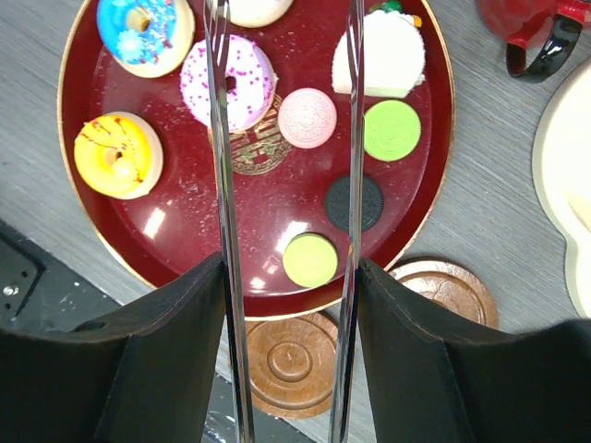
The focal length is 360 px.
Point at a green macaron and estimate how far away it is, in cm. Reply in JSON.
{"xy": [391, 131], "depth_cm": 26.8}
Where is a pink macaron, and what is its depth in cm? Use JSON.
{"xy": [307, 118], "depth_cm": 27.5}
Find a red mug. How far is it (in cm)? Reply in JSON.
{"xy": [523, 29], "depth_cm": 22.1}
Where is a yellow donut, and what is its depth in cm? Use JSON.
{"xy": [118, 155], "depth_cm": 27.9}
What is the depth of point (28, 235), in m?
0.337
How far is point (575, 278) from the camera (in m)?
0.265
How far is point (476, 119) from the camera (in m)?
0.269
